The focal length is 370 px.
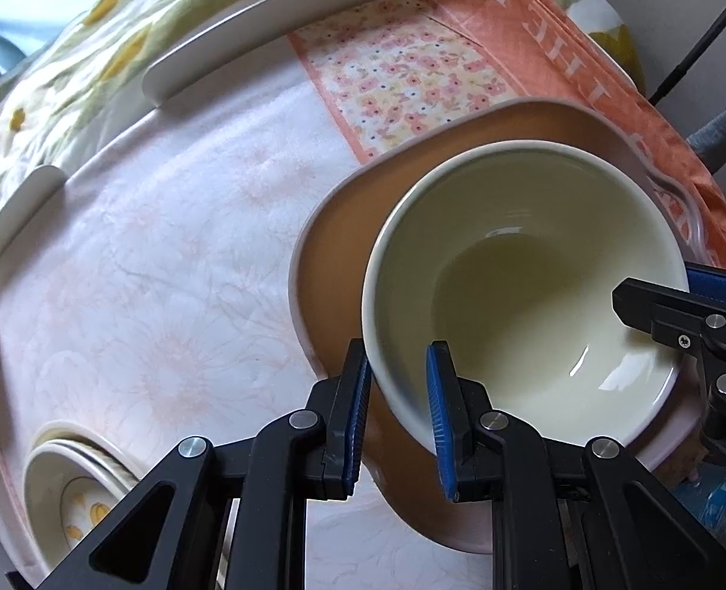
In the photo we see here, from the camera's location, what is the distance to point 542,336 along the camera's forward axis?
138 mm

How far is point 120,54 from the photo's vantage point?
16.89 inches

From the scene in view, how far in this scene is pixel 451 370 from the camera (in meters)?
0.099

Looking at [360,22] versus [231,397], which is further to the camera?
[360,22]

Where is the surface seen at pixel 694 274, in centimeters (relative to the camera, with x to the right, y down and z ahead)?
(12.5, -0.4, 9.7)

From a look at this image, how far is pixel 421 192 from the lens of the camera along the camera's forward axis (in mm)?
114

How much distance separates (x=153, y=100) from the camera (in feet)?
0.739

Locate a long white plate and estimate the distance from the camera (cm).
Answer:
(292, 13), 21.5 cm

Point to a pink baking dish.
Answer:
(334, 263)

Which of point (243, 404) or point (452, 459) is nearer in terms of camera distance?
point (452, 459)

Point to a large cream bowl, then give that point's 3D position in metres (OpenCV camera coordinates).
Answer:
[518,263], at (0.062, -0.012, 0.138)

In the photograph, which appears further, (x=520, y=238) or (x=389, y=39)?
(x=389, y=39)

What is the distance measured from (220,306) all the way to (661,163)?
26.2 cm

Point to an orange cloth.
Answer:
[518, 31]

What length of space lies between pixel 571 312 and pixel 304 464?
119mm

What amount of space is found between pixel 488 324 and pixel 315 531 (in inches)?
5.64

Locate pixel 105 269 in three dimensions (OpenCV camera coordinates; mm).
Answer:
(-186, -13, 216)

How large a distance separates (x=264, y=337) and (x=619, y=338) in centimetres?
16.9

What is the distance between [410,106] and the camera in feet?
0.674

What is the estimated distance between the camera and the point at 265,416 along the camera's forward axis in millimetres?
184

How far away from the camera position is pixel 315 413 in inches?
3.28
